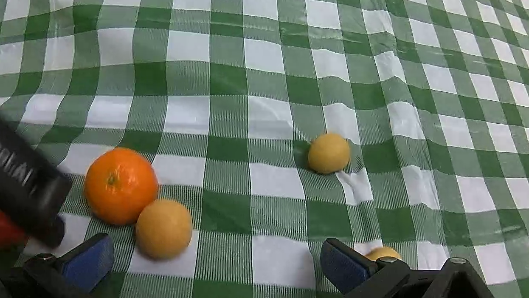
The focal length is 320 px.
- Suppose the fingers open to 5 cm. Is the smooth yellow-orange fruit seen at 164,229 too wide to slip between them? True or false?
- False.
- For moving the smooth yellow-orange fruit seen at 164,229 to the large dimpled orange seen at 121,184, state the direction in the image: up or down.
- Up.
